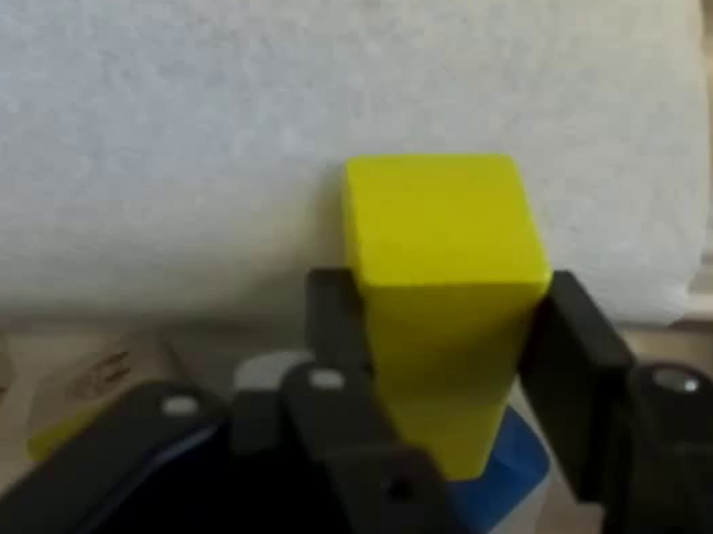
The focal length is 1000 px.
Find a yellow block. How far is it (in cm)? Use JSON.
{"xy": [446, 254], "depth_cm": 15.7}
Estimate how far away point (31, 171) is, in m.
0.169
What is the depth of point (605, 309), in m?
0.189
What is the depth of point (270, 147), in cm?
17.5
